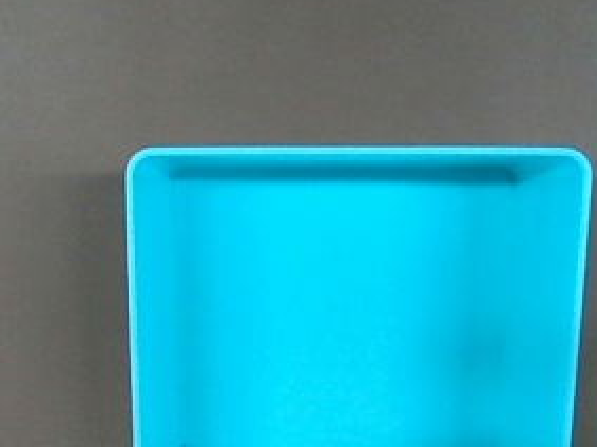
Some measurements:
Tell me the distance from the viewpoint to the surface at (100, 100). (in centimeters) 52.0 cm.
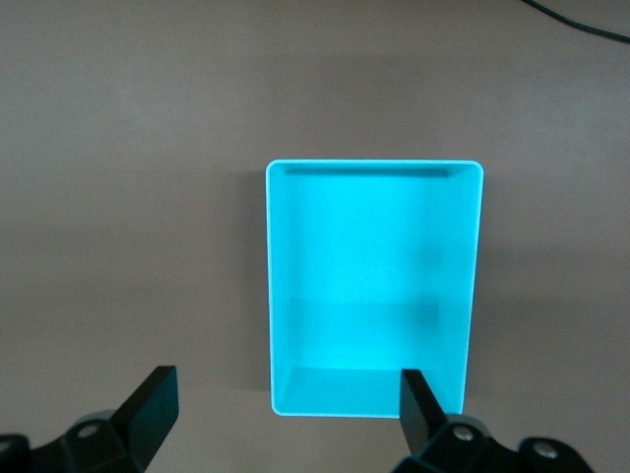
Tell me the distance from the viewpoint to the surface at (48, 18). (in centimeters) 49.9 cm.
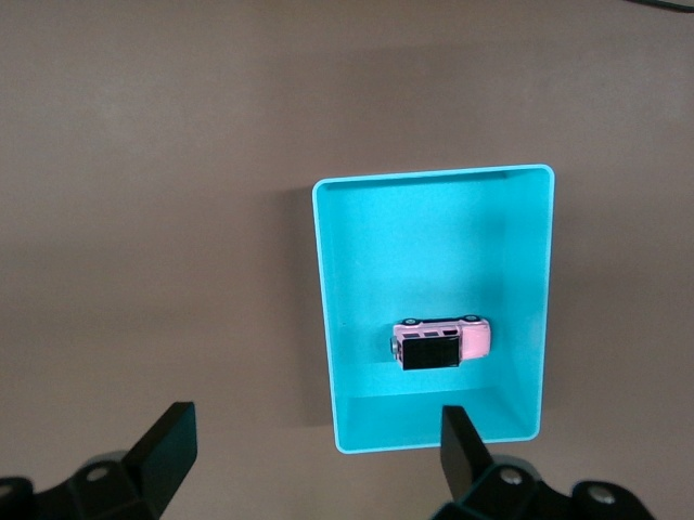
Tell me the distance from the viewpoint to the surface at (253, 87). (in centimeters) 48.1 cm.
